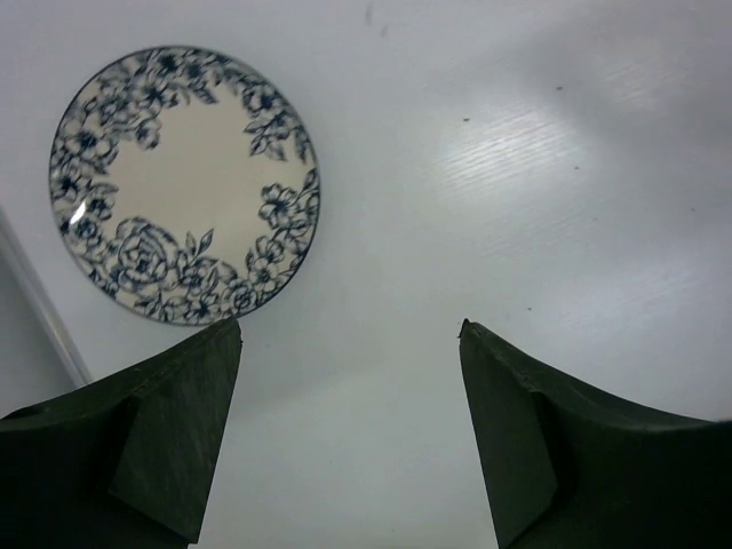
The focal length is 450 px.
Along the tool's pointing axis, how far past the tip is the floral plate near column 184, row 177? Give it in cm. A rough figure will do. about 22cm
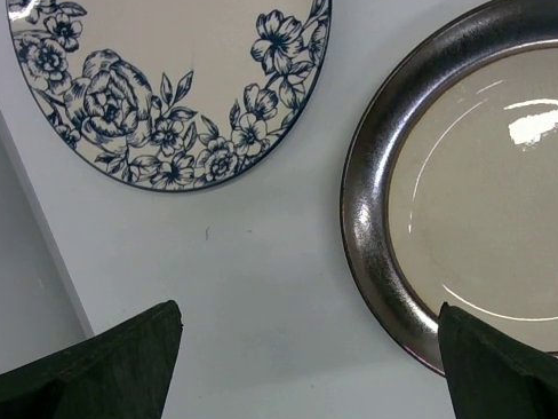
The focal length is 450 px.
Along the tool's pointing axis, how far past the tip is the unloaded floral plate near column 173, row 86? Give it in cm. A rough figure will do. about 19cm
